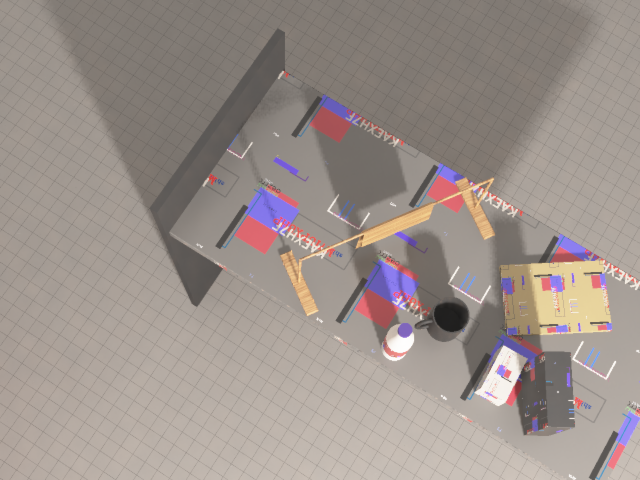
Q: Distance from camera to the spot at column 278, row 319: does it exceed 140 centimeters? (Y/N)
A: Y
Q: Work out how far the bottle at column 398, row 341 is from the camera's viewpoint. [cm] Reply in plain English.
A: 216 centimeters or so.
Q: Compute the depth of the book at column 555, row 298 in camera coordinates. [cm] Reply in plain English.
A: 236 centimeters from the camera.
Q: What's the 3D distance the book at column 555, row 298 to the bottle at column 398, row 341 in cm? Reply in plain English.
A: Just about 44 centimeters.
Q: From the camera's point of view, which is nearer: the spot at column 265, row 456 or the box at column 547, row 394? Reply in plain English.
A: The box at column 547, row 394.
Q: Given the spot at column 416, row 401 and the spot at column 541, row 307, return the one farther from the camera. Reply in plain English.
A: Looks like the spot at column 416, row 401.
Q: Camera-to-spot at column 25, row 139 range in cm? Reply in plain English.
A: Depth: 332 centimeters.
